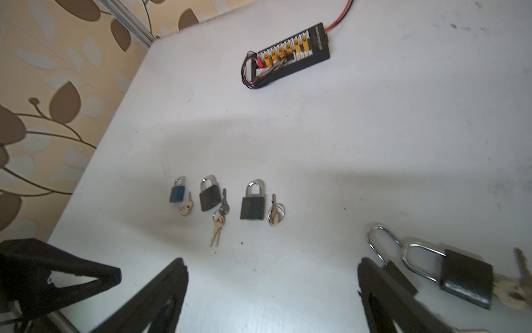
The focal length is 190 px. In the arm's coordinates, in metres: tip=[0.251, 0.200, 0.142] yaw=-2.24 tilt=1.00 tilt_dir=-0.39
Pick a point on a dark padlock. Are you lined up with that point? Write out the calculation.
Dark padlock: at (466, 279)
Spot straight below the gripper: (318, 265)
Offset right in the image ≈ 0.118 m
Offset up in the image ≈ -0.010 m
Image right, in the arm's axes = (cos(yaw), sin(yaw)) = (cos(-2.24), sin(-2.24)) = (-0.620, -0.784)
Image up, in the arm's axes = (-sin(yaw), cos(yaw)) = (0.784, -0.620)
Move = offset right × image right + offset up × image up = 0.118 × (-0.620, -0.784) + (-0.010) × (0.784, -0.620) = (-0.081, -0.086) m
Goal = tip + move = (0.251, 0.200) + (-0.081, -0.086) = (0.170, 0.114) m
Distance to move = √((-0.081)² + (-0.086)²) = 0.118 m
Lined up (within 0.02 m)? 0.118 ≥ 0.02, so no
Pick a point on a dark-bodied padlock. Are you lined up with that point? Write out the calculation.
Dark-bodied padlock: at (253, 201)
Spot straight below the gripper: (318, 265)
Offset right in the image ≈ -0.076 m
Offset up in the image ≈ 0.072 m
Image right, in the arm's axes = (cos(yaw), sin(yaw)) = (cos(-2.24), sin(-2.24)) = (-0.620, -0.784)
Image up, in the arm's axes = (-sin(yaw), cos(yaw)) = (0.784, -0.620)
Move = offset right × image right + offset up × image up = -0.076 × (-0.620, -0.784) + 0.072 × (0.784, -0.620) = (0.104, 0.015) m
Goal = tip + move = (0.251, 0.200) + (0.104, 0.015) = (0.355, 0.215) m
Distance to move = √(0.104² + 0.015²) = 0.105 m
Lined up (within 0.02 m)? 0.105 ≥ 0.02, so no
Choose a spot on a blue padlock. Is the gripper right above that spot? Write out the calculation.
Blue padlock: at (178, 190)
Spot straight below the gripper: (318, 265)
Offset right in the image ≈ -0.228 m
Offset up in the image ≈ 0.109 m
Image right, in the arm's axes = (cos(yaw), sin(yaw)) = (cos(-2.24), sin(-2.24)) = (-0.620, -0.784)
Image up, in the arm's axes = (-sin(yaw), cos(yaw)) = (0.784, -0.620)
Move = offset right × image right + offset up × image up = -0.228 × (-0.620, -0.784) + 0.109 × (0.784, -0.620) = (0.227, 0.111) m
Goal = tip + move = (0.251, 0.200) + (0.227, 0.111) = (0.478, 0.311) m
Distance to move = √(0.227² + 0.111²) = 0.253 m
Lined up (within 0.02 m)? 0.253 ≥ 0.02, so no
